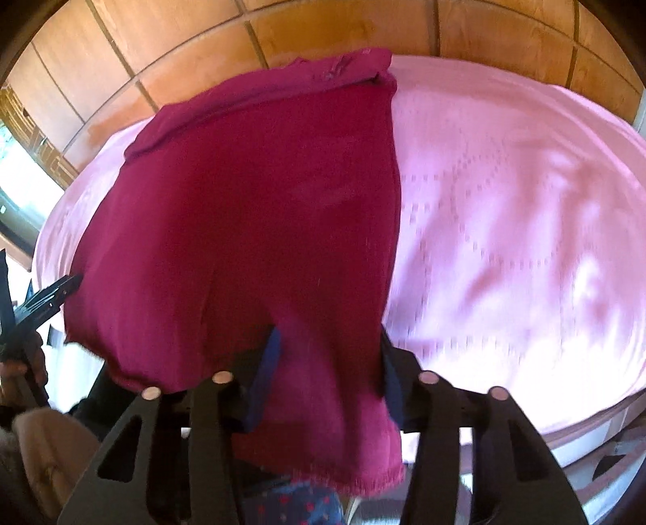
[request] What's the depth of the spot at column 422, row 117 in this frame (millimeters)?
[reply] About 180 mm.
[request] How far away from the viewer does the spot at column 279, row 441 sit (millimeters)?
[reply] About 91 mm.
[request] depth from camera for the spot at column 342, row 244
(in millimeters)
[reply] About 126 mm.
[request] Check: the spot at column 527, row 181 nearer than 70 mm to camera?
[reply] No.
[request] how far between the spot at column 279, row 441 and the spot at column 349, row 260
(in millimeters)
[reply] About 94 mm.
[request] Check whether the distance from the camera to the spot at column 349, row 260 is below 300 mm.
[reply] Yes.
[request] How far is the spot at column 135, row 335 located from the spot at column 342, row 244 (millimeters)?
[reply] About 149 mm.
